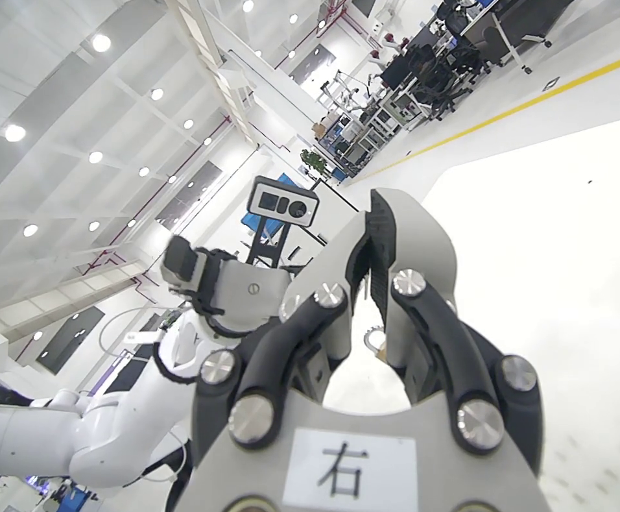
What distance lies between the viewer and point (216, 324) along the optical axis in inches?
10.20

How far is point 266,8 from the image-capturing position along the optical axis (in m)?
4.858

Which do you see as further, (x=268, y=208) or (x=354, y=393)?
(x=354, y=393)

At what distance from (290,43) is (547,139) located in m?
6.017

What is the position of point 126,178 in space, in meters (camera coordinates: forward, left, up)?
(5.609, 3.114, 1.343)

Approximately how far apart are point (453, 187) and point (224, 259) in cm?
50.9

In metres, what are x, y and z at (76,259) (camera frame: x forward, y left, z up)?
(5.946, 4.043, -0.045)

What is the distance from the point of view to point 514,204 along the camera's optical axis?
1.256 ft

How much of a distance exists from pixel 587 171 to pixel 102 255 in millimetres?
7602

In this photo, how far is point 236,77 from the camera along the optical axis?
4.897 metres

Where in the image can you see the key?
(374,339)

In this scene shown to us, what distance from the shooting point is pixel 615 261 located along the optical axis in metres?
0.222

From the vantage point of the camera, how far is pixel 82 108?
3.880 metres

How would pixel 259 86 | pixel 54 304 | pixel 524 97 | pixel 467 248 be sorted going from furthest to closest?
pixel 54 304 > pixel 259 86 > pixel 524 97 > pixel 467 248

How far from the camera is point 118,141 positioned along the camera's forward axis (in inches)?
190.33

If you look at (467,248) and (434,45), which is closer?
(467,248)

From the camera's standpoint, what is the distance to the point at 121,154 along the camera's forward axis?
5.120 meters

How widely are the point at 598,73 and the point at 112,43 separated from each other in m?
4.704
